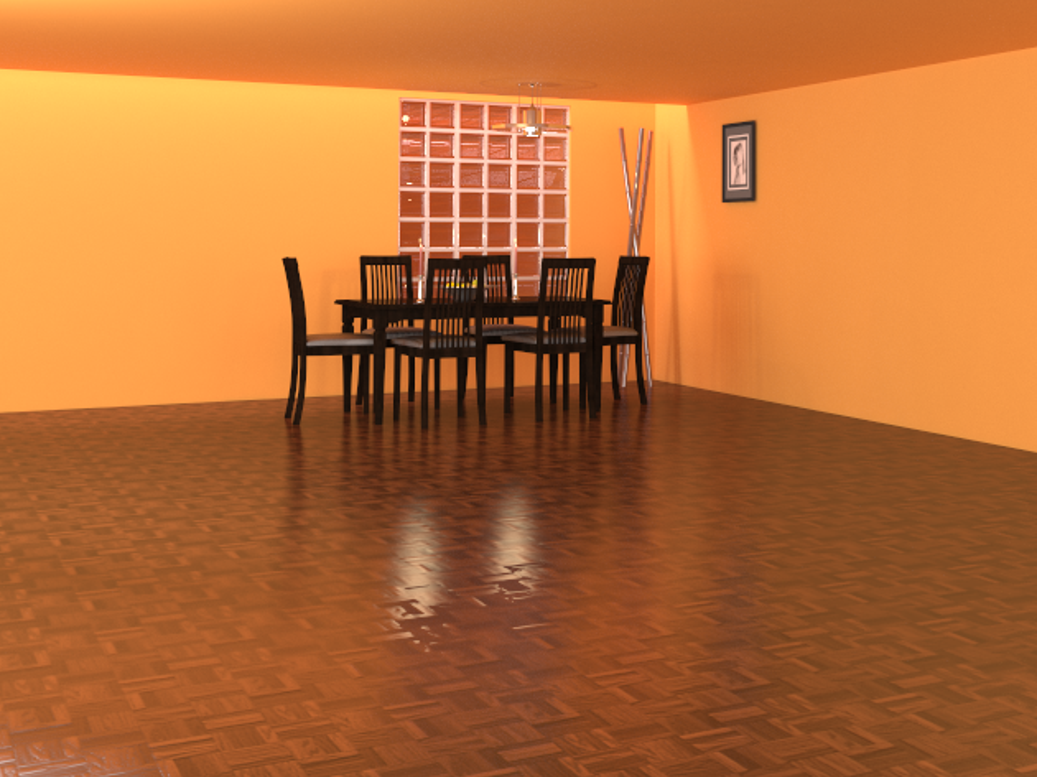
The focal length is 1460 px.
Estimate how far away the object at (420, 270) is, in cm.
735.2
